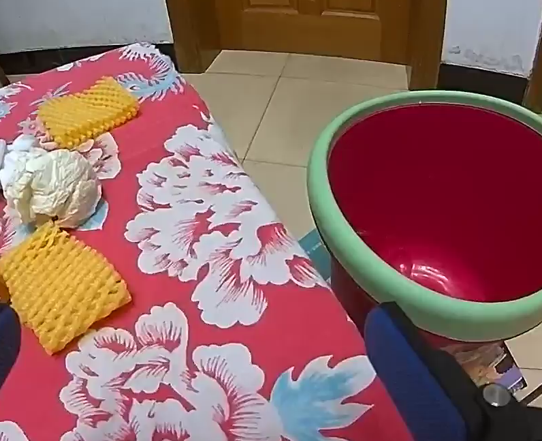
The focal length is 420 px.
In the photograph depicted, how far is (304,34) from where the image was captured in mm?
1538

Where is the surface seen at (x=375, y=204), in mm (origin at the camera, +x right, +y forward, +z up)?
(117, 458, 16)

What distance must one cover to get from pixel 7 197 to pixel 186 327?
156mm

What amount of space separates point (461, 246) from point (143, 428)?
43.0 centimetres

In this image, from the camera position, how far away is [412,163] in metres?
0.43

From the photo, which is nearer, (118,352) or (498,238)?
(118,352)

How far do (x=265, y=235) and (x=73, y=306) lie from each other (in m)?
0.12

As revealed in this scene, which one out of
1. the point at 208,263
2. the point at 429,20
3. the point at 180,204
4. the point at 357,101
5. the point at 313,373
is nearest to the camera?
the point at 313,373

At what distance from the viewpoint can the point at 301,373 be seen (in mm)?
190

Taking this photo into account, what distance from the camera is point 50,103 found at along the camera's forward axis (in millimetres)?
345

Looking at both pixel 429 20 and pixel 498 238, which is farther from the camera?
pixel 429 20

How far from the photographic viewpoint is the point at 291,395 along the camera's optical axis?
18.2 centimetres

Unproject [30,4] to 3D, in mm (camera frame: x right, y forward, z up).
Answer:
(-998, 1401, 929)

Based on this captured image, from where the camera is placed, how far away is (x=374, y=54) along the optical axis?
59.70 inches

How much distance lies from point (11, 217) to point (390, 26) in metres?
1.51

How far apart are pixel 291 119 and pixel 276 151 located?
16.2 centimetres

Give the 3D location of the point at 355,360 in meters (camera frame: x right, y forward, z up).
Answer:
(0.042, 0.193, -0.067)

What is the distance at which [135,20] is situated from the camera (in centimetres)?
141.5

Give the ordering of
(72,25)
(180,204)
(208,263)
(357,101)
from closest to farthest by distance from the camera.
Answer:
(208,263) → (180,204) → (357,101) → (72,25)

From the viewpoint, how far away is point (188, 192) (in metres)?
0.28

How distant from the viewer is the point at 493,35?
1.15 meters

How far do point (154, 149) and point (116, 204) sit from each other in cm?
6.3

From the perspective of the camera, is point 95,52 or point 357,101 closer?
point 357,101
